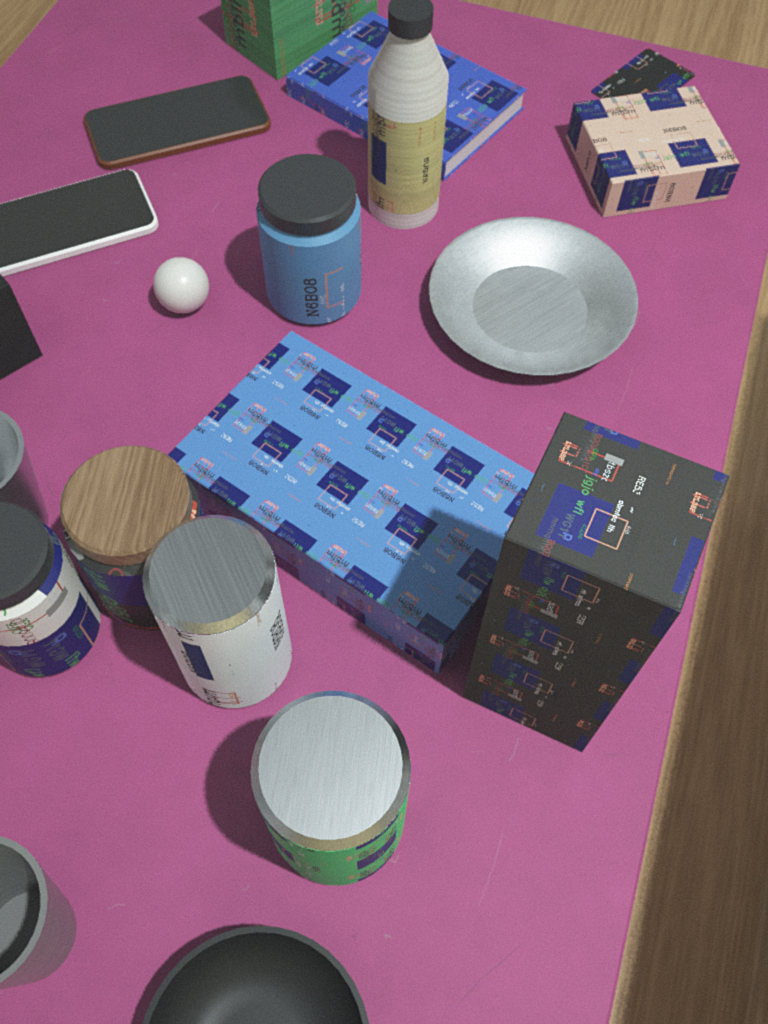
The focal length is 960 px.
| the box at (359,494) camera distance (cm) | 58 |
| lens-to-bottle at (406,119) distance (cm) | 67 |
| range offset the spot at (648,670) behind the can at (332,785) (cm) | 14 |
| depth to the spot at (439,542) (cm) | 57 |
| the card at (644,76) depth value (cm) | 85 |
